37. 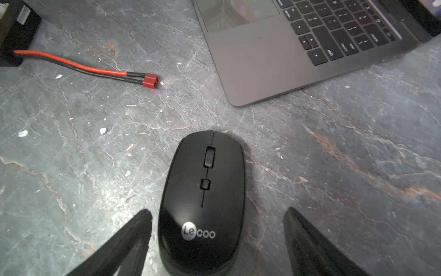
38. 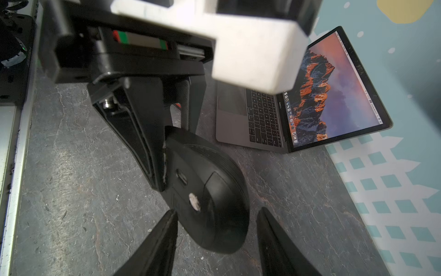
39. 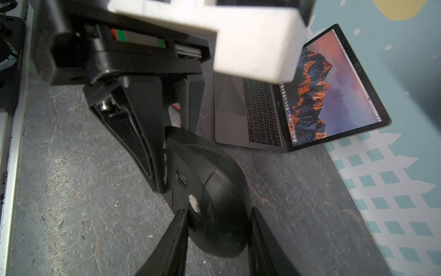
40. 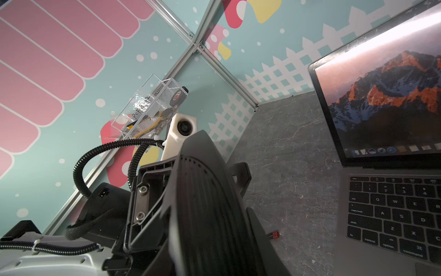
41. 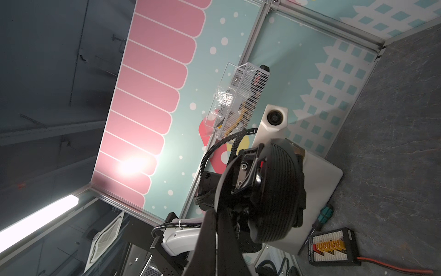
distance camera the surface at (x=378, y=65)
about 19.5 in

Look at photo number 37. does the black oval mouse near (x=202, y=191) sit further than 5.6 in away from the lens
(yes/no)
no

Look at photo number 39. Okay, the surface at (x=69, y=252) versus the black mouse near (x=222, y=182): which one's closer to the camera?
the black mouse near (x=222, y=182)

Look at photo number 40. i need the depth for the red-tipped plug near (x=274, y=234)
about 13.7 in

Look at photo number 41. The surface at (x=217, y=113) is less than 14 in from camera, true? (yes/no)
no

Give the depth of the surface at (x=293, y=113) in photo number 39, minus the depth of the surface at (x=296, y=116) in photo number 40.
-2.7 in

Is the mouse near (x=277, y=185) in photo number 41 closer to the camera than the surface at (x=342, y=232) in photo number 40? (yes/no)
yes

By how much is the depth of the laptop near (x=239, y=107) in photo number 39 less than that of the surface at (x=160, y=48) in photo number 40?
9.7 in

